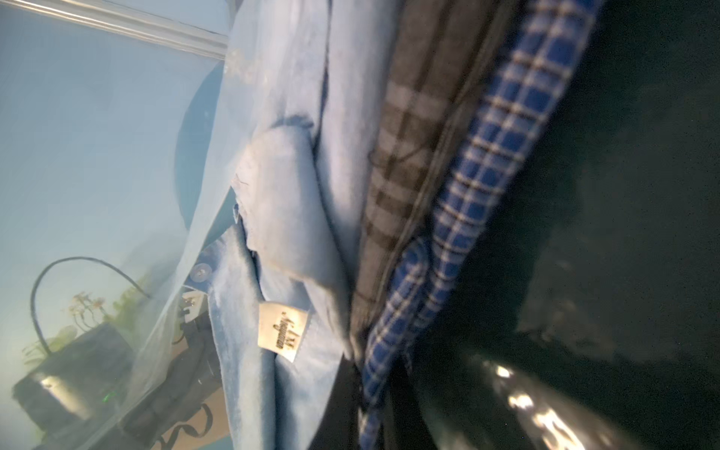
> What distance separates the pale blue shirt located at (287, 187) from the camera?
8.8 centimeters
> which is nearer, the white label located at (282, 331) or the blue wall located at (77, 136)
the white label
> Is the metal bar located at (116, 23) farther from the camera than the surface at (90, 417), or is it the other way around?
the metal bar located at (116, 23)
> What is the distance between the camera and the surface at (622, 158)?
4.4 centimeters
> the depth at the surface at (442, 260)?
6.5 centimeters
